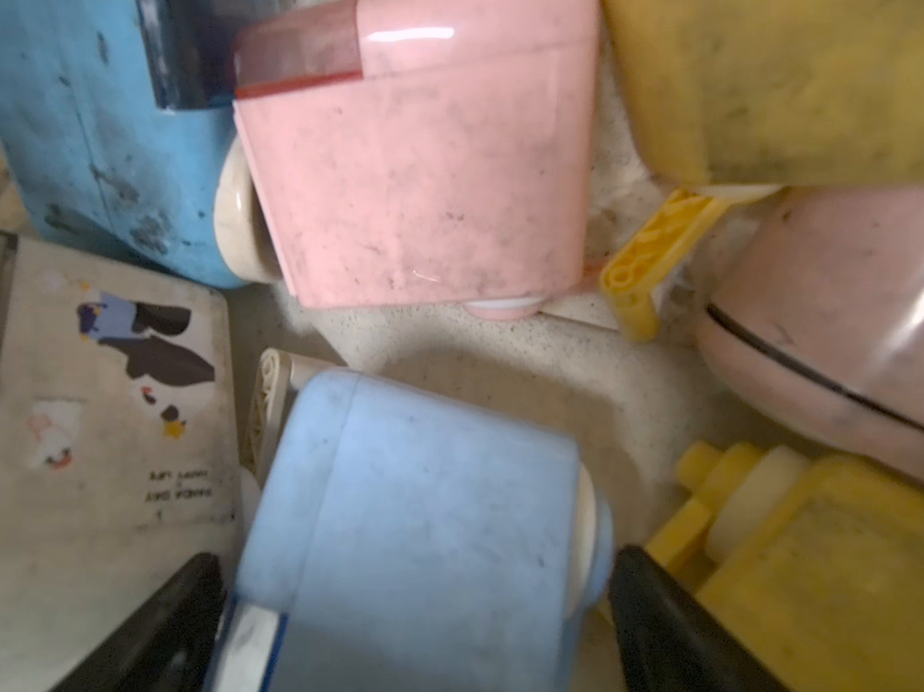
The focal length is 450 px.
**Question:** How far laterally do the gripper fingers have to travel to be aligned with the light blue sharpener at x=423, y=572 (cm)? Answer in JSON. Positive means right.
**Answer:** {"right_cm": 0.2}

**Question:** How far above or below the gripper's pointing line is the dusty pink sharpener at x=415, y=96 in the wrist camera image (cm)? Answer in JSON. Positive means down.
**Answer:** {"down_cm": -8.7}

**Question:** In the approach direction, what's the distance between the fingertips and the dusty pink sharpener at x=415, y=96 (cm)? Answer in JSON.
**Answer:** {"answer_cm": 3.8}

